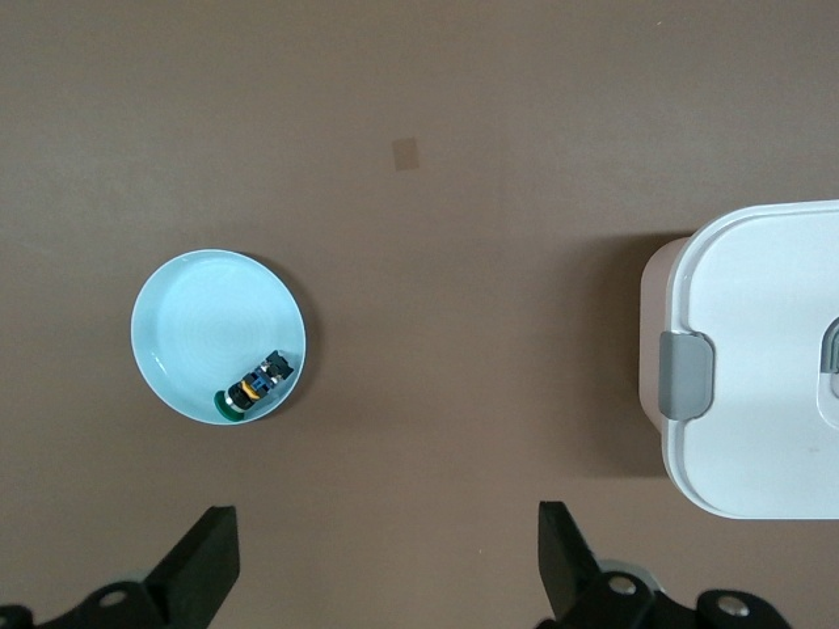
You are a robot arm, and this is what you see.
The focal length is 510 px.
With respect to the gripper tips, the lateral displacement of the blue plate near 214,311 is two hundred twelve millimetres left.
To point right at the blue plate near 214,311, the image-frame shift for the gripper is up.
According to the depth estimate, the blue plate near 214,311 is five hundred thirty-seven millimetres from the camera.
